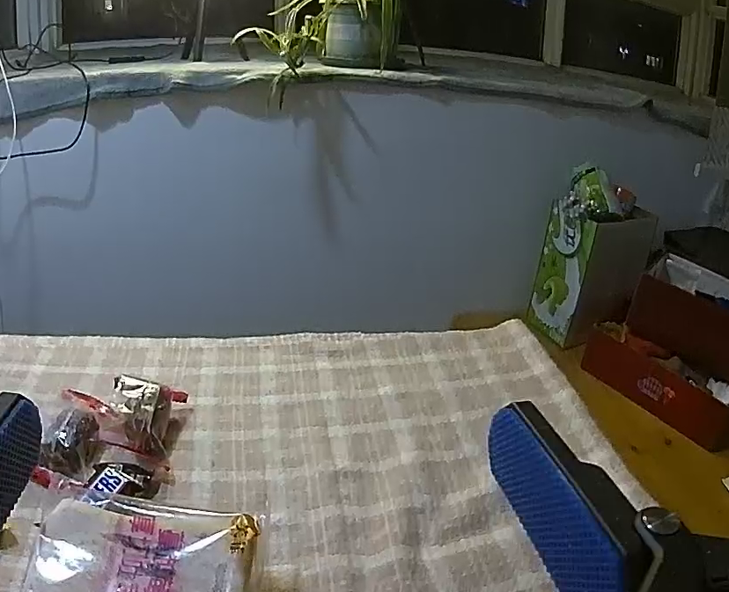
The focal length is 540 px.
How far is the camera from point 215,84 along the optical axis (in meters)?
0.729

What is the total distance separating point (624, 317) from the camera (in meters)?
0.987

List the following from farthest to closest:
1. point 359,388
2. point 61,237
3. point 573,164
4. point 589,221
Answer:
point 573,164, point 589,221, point 61,237, point 359,388

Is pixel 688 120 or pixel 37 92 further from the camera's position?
pixel 688 120

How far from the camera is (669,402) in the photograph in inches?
30.27

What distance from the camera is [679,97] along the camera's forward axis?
170.6 cm

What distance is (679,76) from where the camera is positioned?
5.767ft

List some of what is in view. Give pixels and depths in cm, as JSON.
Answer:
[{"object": "bread bag", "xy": [141, 590], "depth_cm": 20.5}]

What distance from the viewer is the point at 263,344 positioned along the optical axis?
0.467 meters

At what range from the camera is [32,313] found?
0.829m

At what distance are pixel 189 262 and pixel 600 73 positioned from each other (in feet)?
5.181

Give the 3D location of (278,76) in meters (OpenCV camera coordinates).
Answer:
(-0.114, -0.308, 0.713)

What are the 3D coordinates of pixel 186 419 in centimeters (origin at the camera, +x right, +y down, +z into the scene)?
(-12.6, 9.2, 37.3)

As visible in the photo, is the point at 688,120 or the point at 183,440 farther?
the point at 688,120

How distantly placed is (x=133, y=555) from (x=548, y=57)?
1814 millimetres

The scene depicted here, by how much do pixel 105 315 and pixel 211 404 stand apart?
0.577 metres

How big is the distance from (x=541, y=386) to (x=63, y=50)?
4.798 ft

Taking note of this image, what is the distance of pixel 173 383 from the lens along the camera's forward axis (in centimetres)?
40.5
